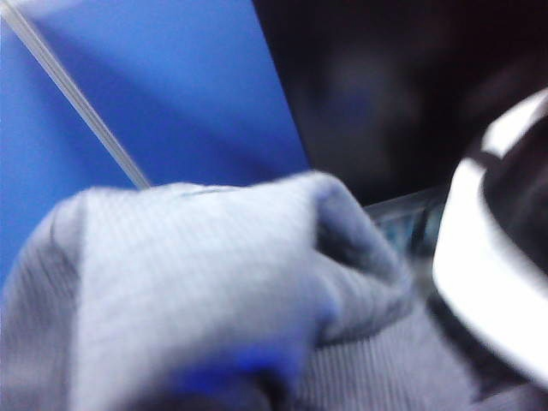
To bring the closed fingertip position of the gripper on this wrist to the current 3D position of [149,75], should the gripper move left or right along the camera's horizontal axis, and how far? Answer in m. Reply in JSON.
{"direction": "left", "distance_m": 0.142}

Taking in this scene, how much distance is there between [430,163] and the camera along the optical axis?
0.39 metres

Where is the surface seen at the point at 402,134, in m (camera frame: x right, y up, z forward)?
(0.113, 0.068, 0.365)

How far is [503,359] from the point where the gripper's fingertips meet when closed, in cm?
25.0

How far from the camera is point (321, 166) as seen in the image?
1.269 feet

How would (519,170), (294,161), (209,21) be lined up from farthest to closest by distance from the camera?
(294,161) → (209,21) → (519,170)

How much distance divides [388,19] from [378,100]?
6.6 centimetres

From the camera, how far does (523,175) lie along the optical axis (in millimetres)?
309

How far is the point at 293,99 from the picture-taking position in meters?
0.34

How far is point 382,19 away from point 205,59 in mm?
220

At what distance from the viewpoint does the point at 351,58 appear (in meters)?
0.32

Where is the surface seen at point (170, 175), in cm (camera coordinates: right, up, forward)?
(-15.4, 4.3, 54.3)

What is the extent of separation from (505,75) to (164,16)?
13.06 inches

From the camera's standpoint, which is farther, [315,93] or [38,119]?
[38,119]

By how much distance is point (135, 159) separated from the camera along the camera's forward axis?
20.37 inches

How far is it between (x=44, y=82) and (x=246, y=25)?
0.756ft

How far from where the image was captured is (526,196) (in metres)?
0.30

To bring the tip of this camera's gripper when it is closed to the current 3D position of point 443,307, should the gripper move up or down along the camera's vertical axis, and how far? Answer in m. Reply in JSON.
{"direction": "down", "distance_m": 0.043}

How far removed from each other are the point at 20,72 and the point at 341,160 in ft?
1.16

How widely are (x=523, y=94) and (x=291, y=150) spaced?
0.914 feet

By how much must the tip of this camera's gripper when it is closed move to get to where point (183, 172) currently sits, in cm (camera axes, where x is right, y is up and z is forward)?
(-12.7, 8.5, 44.6)

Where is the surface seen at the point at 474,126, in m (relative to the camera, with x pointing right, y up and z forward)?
(0.179, 0.074, 0.362)

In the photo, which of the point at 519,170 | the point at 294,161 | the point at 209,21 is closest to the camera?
the point at 519,170

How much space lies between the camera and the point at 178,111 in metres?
0.48

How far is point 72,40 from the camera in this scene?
41.2cm

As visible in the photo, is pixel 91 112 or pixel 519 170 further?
pixel 91 112
